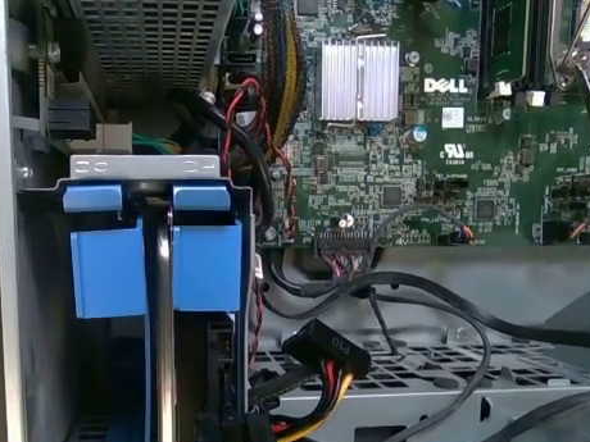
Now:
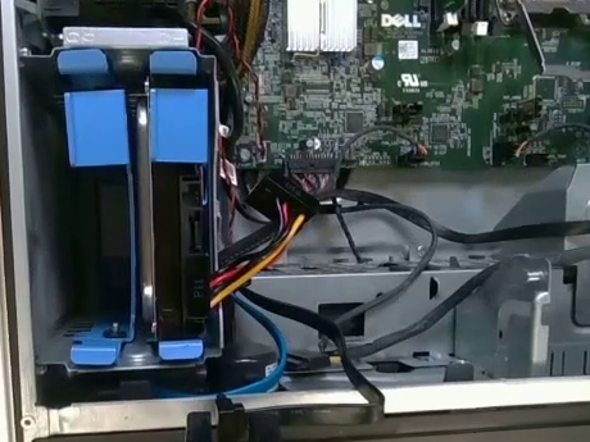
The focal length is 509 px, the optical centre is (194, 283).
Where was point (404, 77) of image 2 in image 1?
[448, 147]
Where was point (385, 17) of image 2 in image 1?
[428, 81]
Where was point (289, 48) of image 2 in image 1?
[322, 117]
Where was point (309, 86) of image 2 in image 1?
[343, 158]
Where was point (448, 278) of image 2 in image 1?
[501, 399]
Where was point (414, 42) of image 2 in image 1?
[460, 110]
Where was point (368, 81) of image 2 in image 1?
[408, 152]
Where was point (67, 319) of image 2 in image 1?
[73, 426]
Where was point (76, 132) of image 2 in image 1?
[84, 279]
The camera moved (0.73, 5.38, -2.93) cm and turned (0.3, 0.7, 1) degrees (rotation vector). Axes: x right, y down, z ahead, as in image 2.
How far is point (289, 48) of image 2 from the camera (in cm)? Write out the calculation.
Match in image 1: (322, 117)
Lens distortion: small
With the camera's turn undone = (322, 117) rotated by (-0.3, -0.7, -1) degrees = (312, 118)
Disparity in y = 118 - 48 = 70 px
Pixels from centre = 118 - 283 = -165 px
Depth = (focal length × move down - pixels from centre × move ahead) / disparity = (509 × 5.38 - (-165) × (-2.93)) / 70 = (2738.42 - 483.45) / 70 = 2254.97 / 70 = 32.2 cm
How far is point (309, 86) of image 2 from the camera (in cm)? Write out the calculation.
Match in image 1: (343, 158)
Lens distortion: small
With the camera's turn undone = (343, 158) rotated by (-0.3, -0.7, -1) degrees = (334, 159)
Disparity in y = 159 - 86 = 73 px
Pixels from centre = 159 - 283 = -124 px
Depth = (focal length × move down - pixels from centre × move ahead) / disparity = (509 × 5.38 - (-124) × (-2.93)) / 73 = (2738.42 - 363.32) / 73 = 2375.1 / 73 = 32.5 cm
